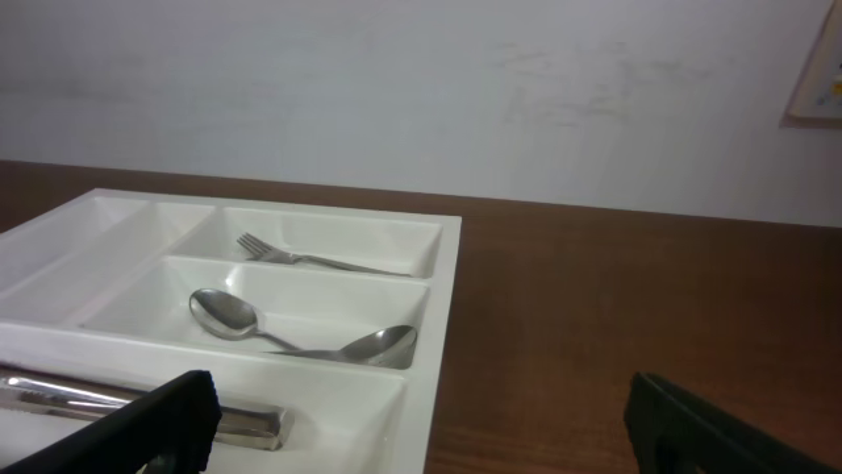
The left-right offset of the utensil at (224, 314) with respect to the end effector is 6.5 inches to the left.
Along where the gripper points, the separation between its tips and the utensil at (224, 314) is 9.0 inches.
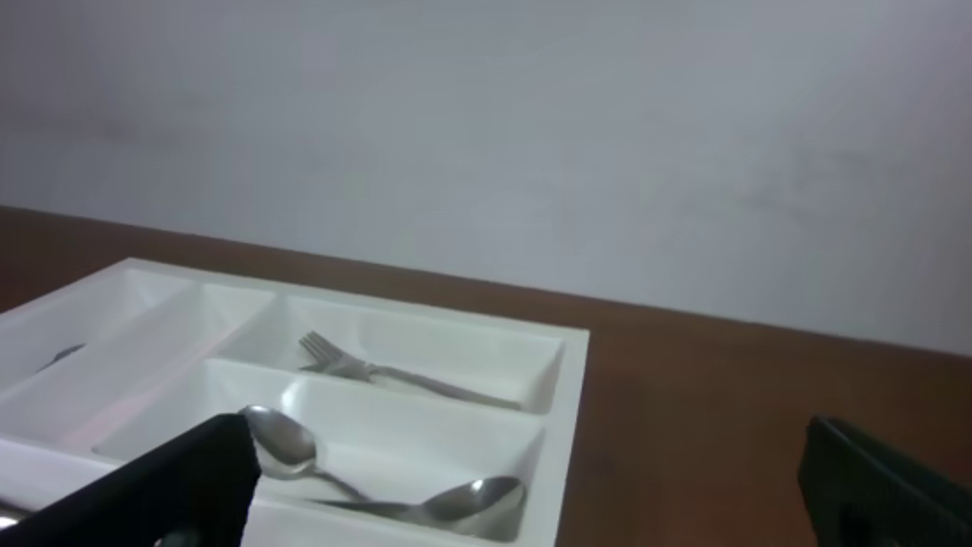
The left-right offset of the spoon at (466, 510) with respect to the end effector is 1.3 inches to the left.
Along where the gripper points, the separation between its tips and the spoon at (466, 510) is 6.2 inches.
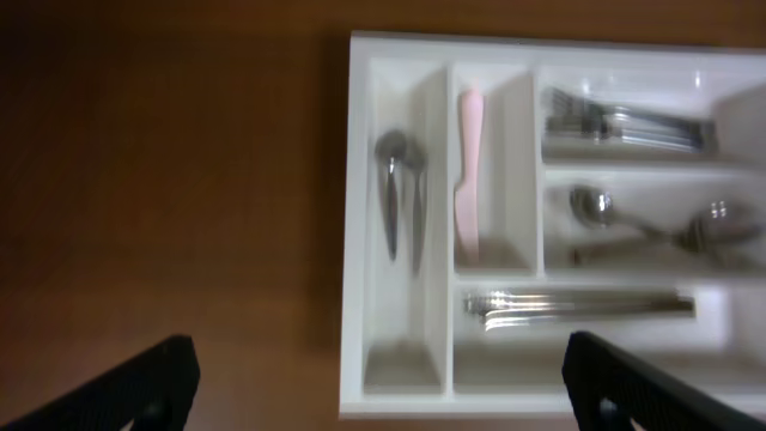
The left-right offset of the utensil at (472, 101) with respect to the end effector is 3.6 inches to the right.
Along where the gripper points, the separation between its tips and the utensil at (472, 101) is 13.6 inches.
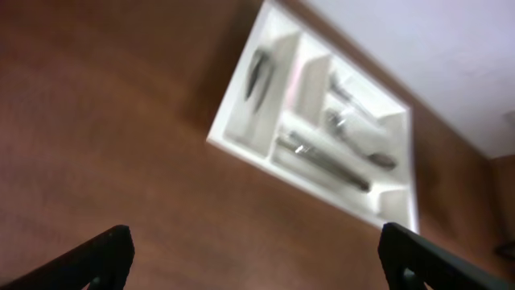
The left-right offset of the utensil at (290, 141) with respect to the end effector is 2.2 inches to the right.
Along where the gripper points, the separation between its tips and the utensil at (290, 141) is 13.4 inches.
